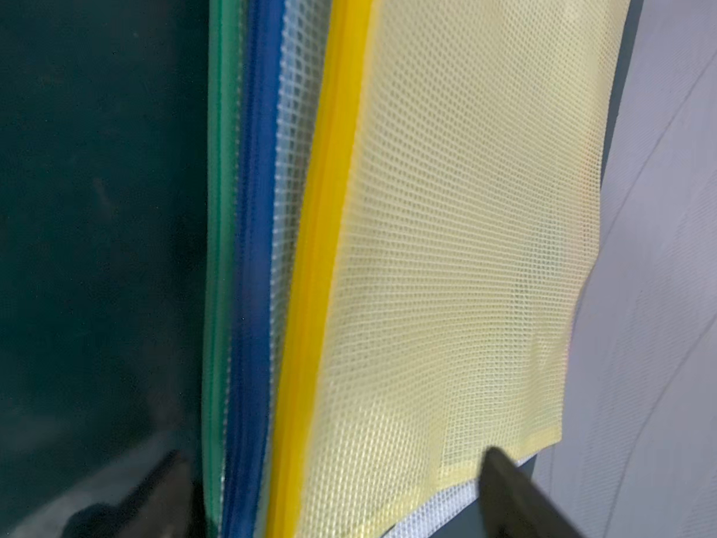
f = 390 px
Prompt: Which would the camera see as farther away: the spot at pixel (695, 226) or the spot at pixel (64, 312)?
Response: The spot at pixel (695, 226)

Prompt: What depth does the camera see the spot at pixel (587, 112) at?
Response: 26.6 cm

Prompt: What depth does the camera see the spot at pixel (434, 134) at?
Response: 12.6 cm

